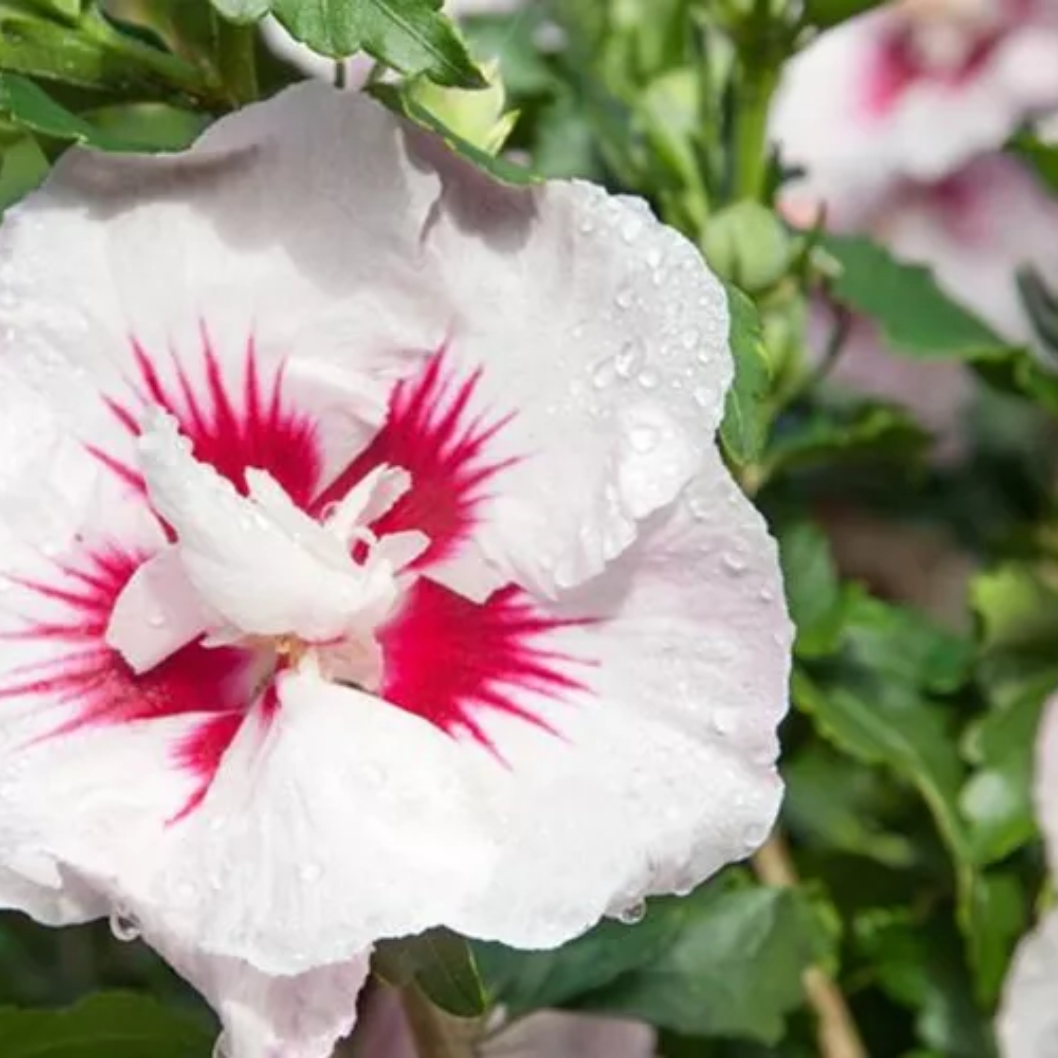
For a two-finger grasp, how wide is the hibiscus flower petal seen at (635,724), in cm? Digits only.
4.8
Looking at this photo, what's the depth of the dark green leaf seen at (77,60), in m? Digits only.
0.384
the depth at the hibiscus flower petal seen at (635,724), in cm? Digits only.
35.8
